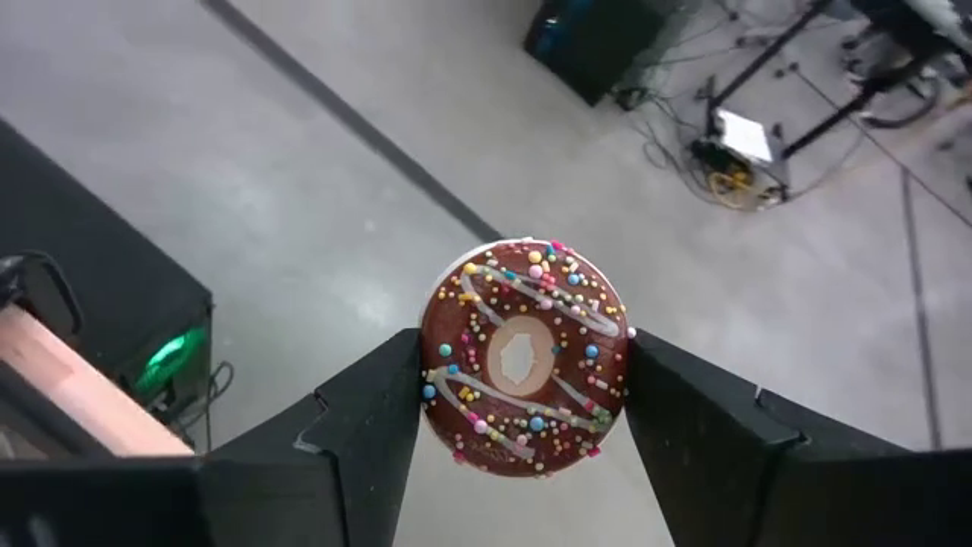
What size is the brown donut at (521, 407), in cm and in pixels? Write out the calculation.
Physical size ≈ 4.7 cm
Edges: (527, 239), (527, 476)
Size in pixels = 476 - 239 = 237 px
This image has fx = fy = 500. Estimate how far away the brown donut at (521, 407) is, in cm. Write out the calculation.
Depth = focal length · physical size / size in pixels = 500 · 4.7 / 237 = 9.9 cm
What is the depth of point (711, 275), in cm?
204.0
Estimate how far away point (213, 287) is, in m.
1.215
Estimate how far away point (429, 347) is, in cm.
9.9
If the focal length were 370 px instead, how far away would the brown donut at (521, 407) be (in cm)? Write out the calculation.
Depth = focal length · physical size / size in pixels = 370 · 4.7 / 237 = 7.3 cm
